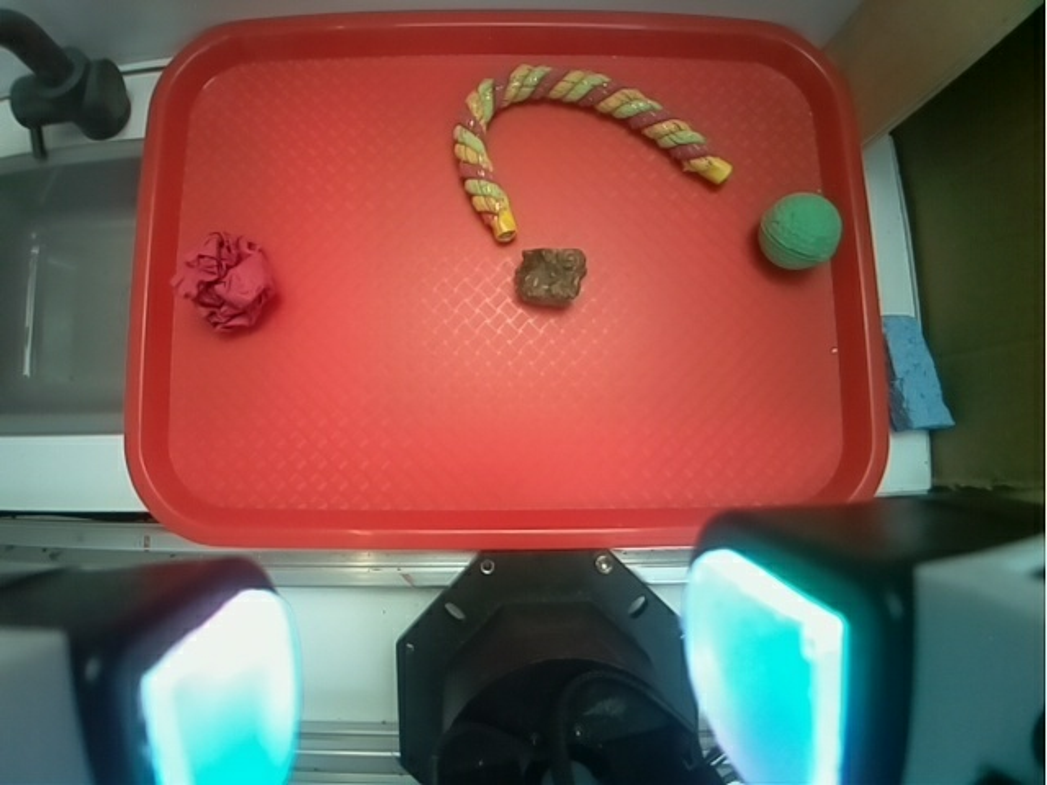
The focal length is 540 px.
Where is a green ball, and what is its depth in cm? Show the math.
Pixel: (799, 228)
Edges: (759, 230), (841, 230)
Size in the image = 841 - 759 = 82 px
Physical size: about 4.2 cm
Depth = focal length * physical size / size in the image = 540 * 4.2 / 82 = 27.7 cm
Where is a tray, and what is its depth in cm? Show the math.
Pixel: (489, 442)
Edges: (134, 281), (874, 281)
Size in the image = 874 - 134 = 740 px
Physical size: about 41.4 cm
Depth = focal length * physical size / size in the image = 540 * 41.4 / 740 = 30.2 cm
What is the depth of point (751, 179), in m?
0.31
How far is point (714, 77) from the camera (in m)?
0.32
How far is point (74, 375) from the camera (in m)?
0.30
